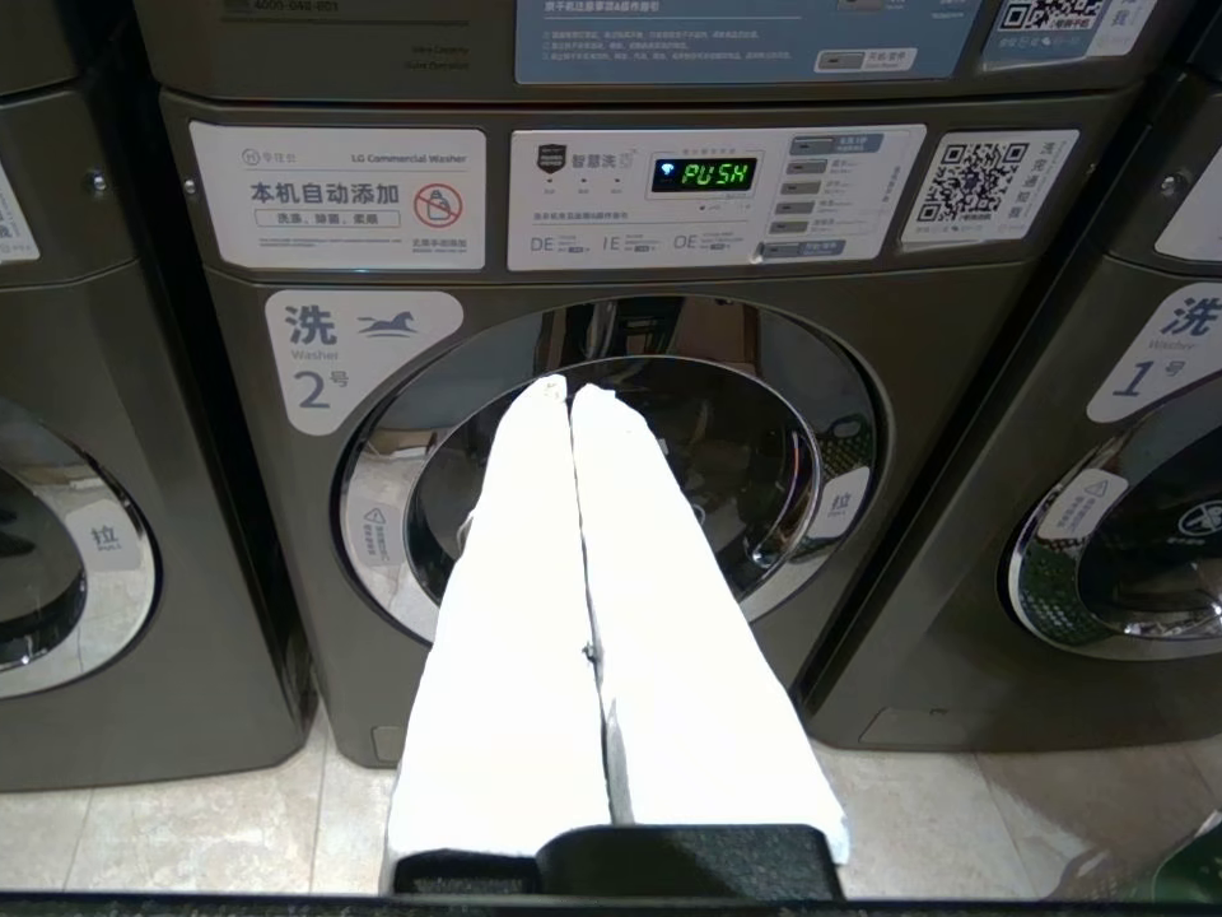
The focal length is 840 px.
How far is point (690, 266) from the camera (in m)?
0.614
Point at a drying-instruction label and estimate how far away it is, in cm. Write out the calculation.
Pixel: (335, 199)
Opposite edges: (206, 194), (483, 201)
Apparent size = sqrt((483 - 206)^2 + (201 - 194)^2) = 277 px
Real size ≈ 18.7 cm
Depth = focal length * real size / apparent size = 840 * 18.7 / 277 = 56.7 cm
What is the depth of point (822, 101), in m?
0.532
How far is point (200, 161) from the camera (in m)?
0.547
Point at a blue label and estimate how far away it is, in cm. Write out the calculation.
Pixel: (647, 42)
Opposite edges: (517, 42), (964, 42)
Apparent size = 964 - 517 = 447 px
Real size ≈ 27.7 cm
Depth = focal length * real size / apparent size = 840 * 27.7 / 447 = 52.1 cm
